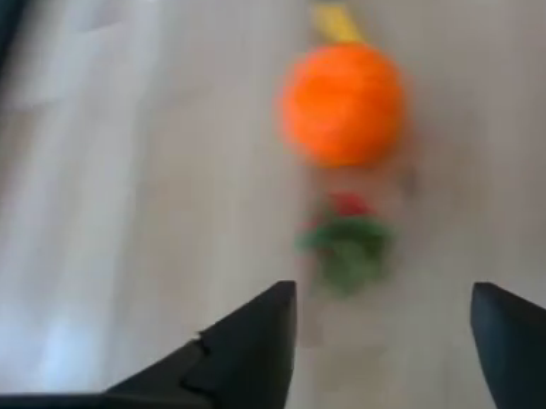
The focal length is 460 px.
Does a 0.083 metres opening suffice to grasp the small ribbed orange toy pumpkin across its width?
Yep.
Let me know the depth of the small ribbed orange toy pumpkin. Round it.
I'd estimate 0.18 metres.
